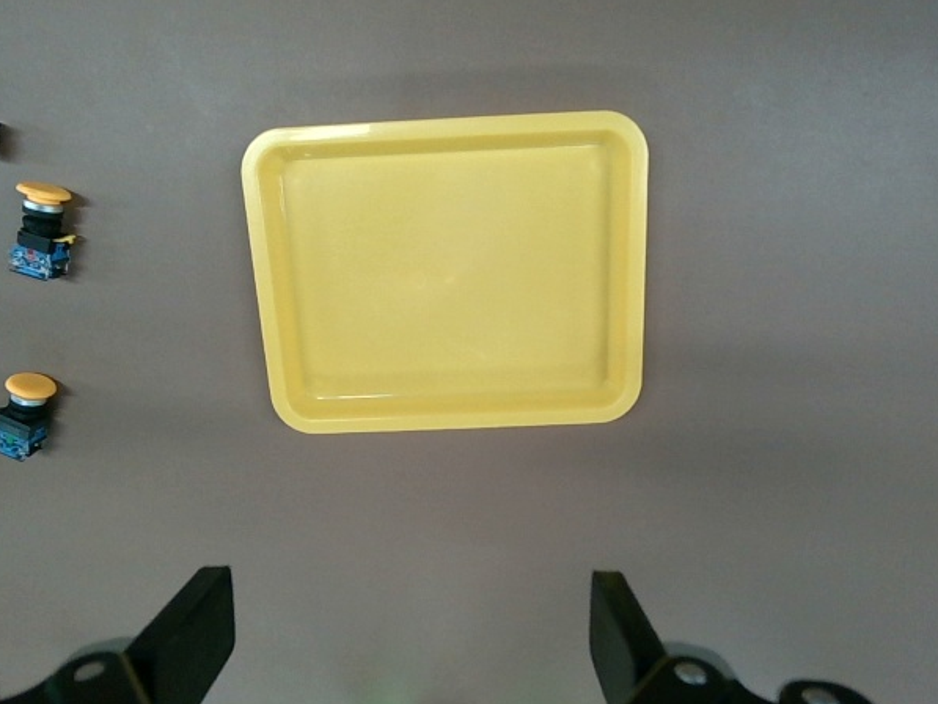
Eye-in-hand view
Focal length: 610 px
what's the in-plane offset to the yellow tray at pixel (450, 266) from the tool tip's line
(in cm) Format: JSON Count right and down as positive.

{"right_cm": 0.6, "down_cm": -10.2}

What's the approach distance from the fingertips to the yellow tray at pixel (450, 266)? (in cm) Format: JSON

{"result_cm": 39.3}

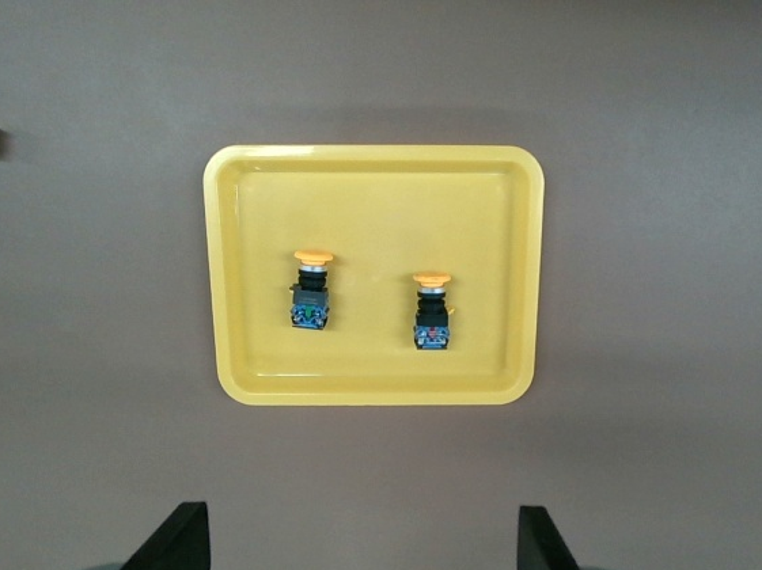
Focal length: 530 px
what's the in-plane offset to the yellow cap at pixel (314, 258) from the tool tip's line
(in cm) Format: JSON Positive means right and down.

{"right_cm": -7.5, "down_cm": -8.6}

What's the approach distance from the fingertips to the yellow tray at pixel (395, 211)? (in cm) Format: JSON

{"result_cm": 39.9}

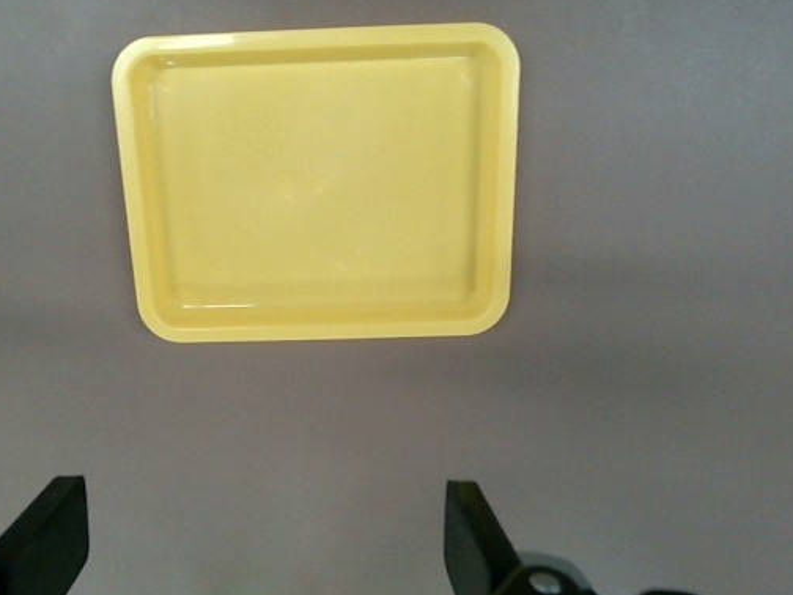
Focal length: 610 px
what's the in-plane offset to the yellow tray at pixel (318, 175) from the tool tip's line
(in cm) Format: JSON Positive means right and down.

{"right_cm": 1.9, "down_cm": -10.2}

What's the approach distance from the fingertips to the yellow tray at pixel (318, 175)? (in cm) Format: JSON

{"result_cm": 39.3}

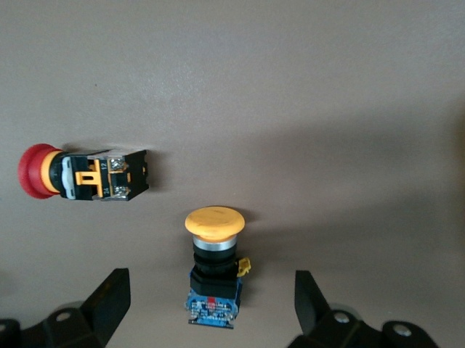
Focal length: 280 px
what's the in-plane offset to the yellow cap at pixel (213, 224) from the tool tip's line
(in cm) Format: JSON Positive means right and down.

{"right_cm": -0.2, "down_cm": -2.7}

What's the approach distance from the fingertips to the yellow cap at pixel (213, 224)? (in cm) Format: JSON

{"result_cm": 1.7}

